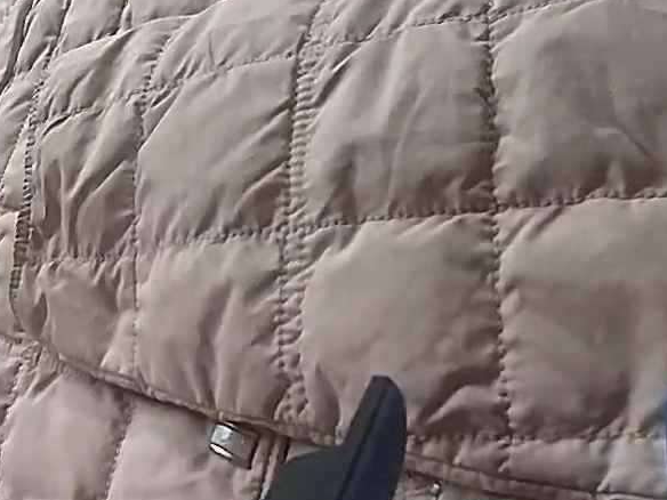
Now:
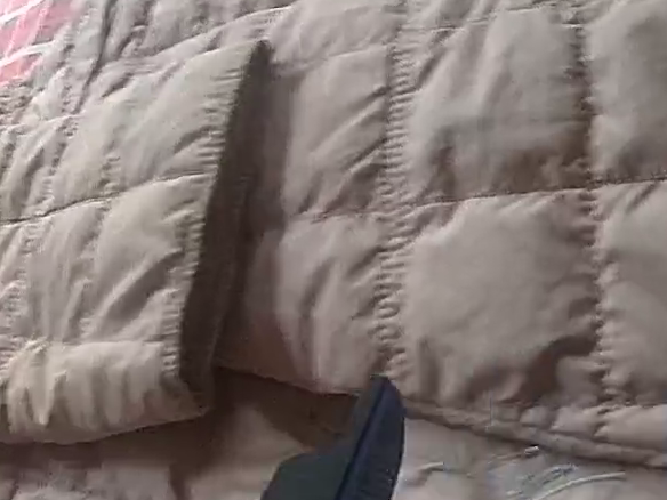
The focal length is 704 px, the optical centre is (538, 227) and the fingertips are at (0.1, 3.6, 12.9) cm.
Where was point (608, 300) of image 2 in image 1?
[510, 329]
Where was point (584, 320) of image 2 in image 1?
[484, 350]
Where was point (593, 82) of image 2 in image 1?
[500, 102]
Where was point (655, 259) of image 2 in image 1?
[559, 286]
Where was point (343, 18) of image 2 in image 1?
[247, 28]
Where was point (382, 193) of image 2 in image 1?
[282, 213]
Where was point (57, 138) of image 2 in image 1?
out of view
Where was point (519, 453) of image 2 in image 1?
[423, 489]
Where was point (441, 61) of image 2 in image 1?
[345, 76]
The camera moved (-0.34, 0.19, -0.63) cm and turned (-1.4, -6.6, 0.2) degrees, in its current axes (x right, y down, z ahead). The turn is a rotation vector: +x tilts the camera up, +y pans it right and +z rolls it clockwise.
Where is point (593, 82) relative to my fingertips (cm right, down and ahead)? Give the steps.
Match in image 1: (500, 102)
Lens distortion: too large to triangulate
Depth by eye ≈ 16.4 cm
Right of the camera = (x - centre x) × depth / focal length = (593 - 538) × 16.4 / 704 = 1.3 cm
Down from the camera = (y - centre y) × depth / focal length = (82 - 227) × 16.4 / 704 = -3.4 cm
From the fingertips = (right, down, depth) - fingertips = (1.3, -3.4, 16.4) - (0.1, 3.6, 12.9) = (1.2, -7.0, 3.5) cm
Between the fingers? no
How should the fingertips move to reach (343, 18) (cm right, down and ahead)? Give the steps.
Match in image 1: (247, 28)
Lens distortion: too large to triangulate
Depth by eye ≈ 20.1 cm
Right of the camera ≈ -5.9 cm
Down from the camera ≈ -6.3 cm
From the fingertips = (right, down, depth) - fingertips = (-5.9, -6.3, 20.1) - (0.1, 3.6, 12.9) = (-6.0, -9.9, 7.2) cm
Between the fingers? no
